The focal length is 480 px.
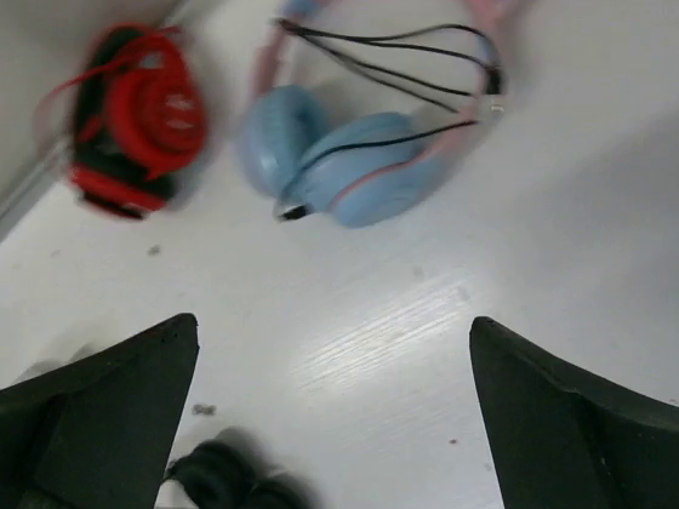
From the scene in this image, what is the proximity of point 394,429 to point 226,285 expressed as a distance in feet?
0.66

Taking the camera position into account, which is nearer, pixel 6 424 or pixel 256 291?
pixel 6 424

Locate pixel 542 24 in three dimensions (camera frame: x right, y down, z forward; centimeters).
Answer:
(13.6, -15.4, 31.7)

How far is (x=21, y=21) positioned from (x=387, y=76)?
0.32m

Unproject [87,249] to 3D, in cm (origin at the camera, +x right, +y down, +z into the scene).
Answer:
(-28.5, -0.6, 54.2)

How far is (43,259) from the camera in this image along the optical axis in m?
0.58

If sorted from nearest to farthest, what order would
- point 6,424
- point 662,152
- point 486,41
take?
point 6,424
point 662,152
point 486,41

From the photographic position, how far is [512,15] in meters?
0.33

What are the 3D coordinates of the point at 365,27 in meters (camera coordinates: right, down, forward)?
(0.021, -0.179, 0.376)

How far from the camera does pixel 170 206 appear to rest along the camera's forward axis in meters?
0.48

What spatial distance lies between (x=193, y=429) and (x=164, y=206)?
0.22 metres

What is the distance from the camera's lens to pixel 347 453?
15.63 inches

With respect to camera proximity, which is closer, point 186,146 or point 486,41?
point 486,41

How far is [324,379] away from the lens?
0.41m

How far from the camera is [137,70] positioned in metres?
0.39

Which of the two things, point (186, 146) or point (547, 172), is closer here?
point (547, 172)

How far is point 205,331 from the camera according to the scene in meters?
0.46

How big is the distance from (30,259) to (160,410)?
0.58m

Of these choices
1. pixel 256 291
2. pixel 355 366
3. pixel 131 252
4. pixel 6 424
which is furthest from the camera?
pixel 131 252

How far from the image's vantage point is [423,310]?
36.2 centimetres

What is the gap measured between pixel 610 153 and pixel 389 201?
0.14 m

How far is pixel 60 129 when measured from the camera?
0.55 meters

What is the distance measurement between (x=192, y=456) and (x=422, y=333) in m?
0.24
